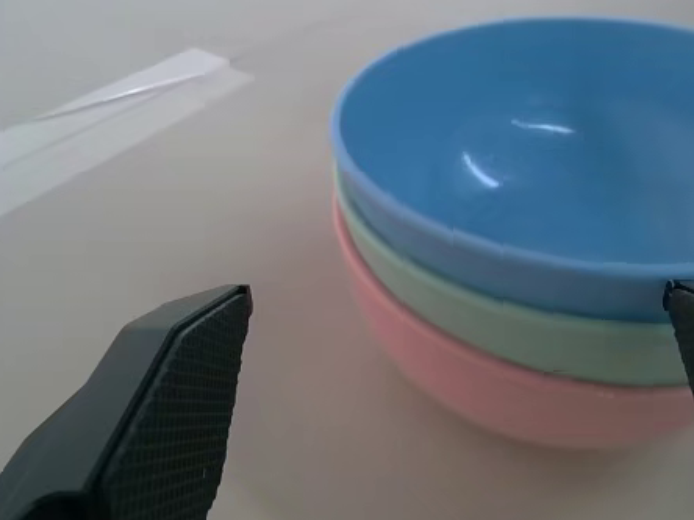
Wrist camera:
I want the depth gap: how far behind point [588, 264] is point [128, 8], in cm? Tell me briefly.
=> Around 33.0 centimetres deeper.
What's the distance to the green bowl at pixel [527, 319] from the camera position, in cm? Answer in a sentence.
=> Its depth is about 12.1 centimetres.
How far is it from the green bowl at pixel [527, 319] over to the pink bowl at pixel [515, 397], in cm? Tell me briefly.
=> Roughly 2.3 centimetres.
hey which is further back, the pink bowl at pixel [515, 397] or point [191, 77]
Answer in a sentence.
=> My answer is point [191, 77].
